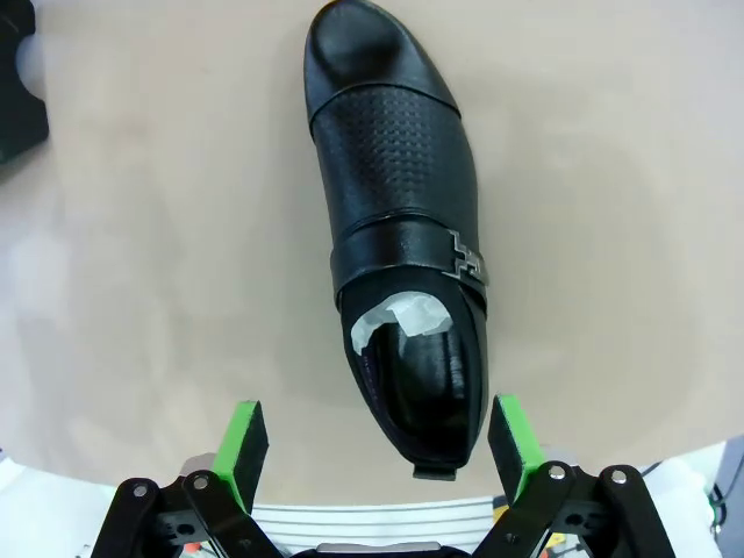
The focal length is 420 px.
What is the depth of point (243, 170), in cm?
27.4
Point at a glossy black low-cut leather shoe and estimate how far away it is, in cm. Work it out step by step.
Pixel: (384, 113)
Endpoints: (334, 248), (476, 227)
Apparent size = sqrt((476 - 334)**2 + (248 - 227)**2) = 144 px
True size ~ 7.3 cm
Distance from the camera = focal length * true size / apparent size = 420 * 7.3 / 144 = 21.3 cm
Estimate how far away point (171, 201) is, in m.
0.290
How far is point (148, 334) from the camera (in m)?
0.334
